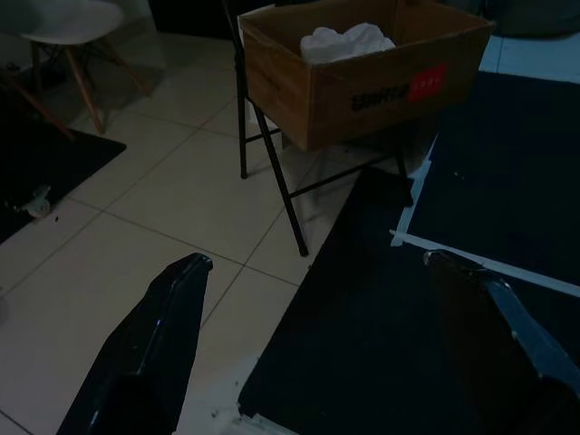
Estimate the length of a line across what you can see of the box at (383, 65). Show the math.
Actual size ~ 52.3 cm
Edge pixels: (248, 85), (483, 52)
Size in the image = sqrt((483 - 248)**2 + (85 - 52)**2) = 237 px
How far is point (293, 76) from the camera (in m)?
0.695
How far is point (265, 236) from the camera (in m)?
1.125
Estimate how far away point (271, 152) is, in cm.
96.8
